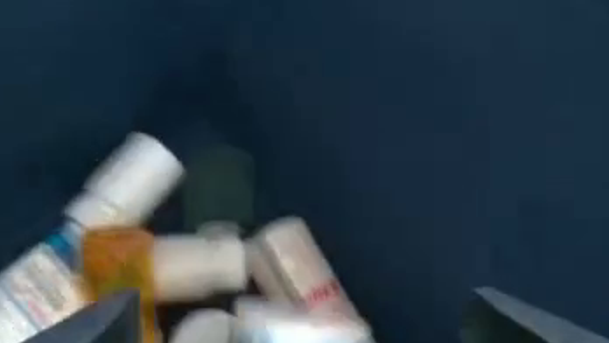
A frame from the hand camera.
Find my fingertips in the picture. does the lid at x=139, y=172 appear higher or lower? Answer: Higher.
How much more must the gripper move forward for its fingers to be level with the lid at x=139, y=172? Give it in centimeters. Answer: About 26.0 centimeters.
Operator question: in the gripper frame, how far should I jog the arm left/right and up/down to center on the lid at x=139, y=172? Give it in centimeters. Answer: Left by 9.1 centimeters, down by 4.3 centimeters.
